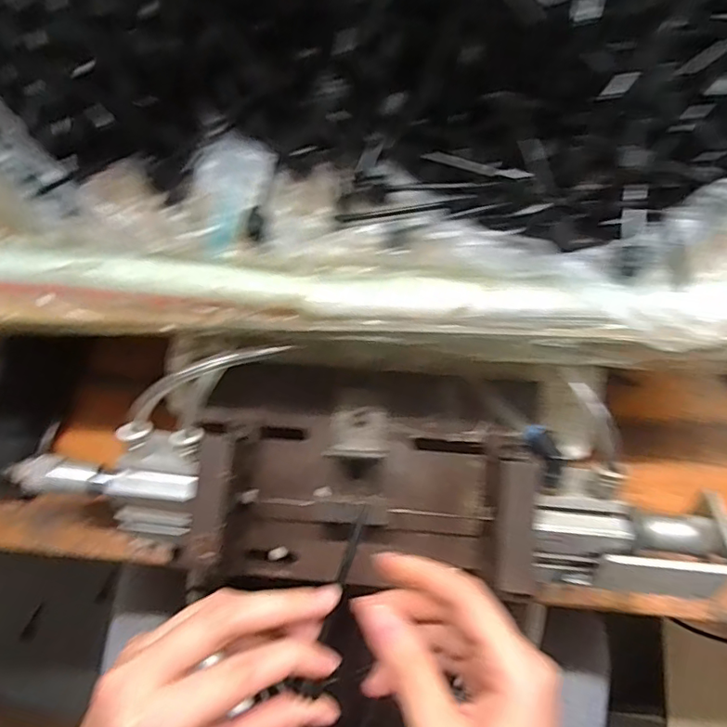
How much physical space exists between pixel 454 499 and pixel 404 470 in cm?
3.9

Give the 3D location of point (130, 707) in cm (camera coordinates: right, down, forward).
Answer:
(-8.8, 13.0, 19.0)

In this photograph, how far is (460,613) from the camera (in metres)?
0.23

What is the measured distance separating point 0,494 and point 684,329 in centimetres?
46.6

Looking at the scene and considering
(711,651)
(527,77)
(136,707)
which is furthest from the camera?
(711,651)

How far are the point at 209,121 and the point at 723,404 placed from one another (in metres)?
0.43

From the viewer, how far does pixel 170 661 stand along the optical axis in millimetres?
201

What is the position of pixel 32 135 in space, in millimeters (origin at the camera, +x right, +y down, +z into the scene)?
(-195, -134, 321)

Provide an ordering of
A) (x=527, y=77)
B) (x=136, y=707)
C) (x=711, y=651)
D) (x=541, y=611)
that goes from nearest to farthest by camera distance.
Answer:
(x=136, y=707)
(x=527, y=77)
(x=541, y=611)
(x=711, y=651)

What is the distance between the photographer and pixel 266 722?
8.57 inches

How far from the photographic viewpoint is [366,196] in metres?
0.34

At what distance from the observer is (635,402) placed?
42.0 centimetres

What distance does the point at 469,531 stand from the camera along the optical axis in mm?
333

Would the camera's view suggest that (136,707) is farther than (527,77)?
No

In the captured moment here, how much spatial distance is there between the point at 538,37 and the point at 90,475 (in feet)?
1.23

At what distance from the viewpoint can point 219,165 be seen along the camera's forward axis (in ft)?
1.11

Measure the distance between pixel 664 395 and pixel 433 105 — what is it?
28.5cm

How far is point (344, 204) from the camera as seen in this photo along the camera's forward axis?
1.113 ft

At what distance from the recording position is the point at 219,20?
0.33 meters

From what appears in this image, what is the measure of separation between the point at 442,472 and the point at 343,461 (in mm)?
69

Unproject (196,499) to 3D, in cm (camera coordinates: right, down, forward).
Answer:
(-9.5, 7.8, 29.4)

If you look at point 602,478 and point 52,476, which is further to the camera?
point 52,476

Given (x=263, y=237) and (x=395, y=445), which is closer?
(x=263, y=237)
